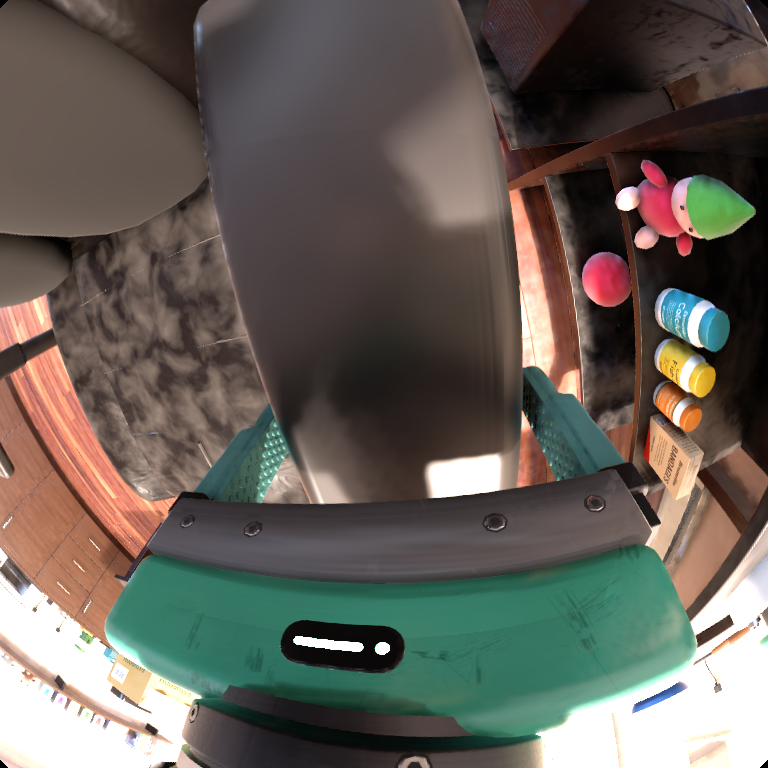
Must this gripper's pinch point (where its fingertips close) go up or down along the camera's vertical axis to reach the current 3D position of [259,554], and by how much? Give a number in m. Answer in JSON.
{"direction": "down", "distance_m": 0.026}

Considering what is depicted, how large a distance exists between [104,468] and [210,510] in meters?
2.027

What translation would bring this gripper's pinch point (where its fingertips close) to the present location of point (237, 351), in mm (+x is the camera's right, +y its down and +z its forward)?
(-183, -46, 204)

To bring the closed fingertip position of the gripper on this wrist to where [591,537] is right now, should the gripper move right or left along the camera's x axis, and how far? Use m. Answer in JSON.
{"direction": "right", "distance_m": 0.028}

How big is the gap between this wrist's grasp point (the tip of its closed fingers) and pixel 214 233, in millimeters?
297

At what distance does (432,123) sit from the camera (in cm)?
6.3

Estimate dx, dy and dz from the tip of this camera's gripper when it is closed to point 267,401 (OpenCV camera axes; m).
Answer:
(-0.153, 0.014, 0.230)

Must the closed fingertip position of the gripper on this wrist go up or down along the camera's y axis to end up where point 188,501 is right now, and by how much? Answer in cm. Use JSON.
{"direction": "down", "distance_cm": 2.4}

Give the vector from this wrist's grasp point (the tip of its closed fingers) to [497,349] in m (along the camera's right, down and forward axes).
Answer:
(0.023, -0.018, -0.064)

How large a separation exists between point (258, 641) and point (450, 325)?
8.4 cm

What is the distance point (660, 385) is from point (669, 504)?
104.3 cm

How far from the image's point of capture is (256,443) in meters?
0.121

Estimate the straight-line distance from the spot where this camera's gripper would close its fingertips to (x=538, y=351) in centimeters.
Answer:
78.7

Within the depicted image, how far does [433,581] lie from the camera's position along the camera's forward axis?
4.7 centimetres

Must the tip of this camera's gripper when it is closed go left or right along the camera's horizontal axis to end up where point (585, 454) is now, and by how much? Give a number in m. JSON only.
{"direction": "right", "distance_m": 0.050}

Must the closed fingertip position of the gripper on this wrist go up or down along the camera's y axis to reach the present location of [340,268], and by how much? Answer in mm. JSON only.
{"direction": "up", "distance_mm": 39}

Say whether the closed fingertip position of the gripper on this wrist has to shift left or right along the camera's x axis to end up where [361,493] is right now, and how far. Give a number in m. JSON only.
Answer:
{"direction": "left", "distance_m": 0.017}

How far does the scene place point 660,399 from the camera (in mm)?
340

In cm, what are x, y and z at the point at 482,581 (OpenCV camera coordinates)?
(1.6, 3.2, 4.4)

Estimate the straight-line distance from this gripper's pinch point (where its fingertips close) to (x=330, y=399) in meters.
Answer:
0.058
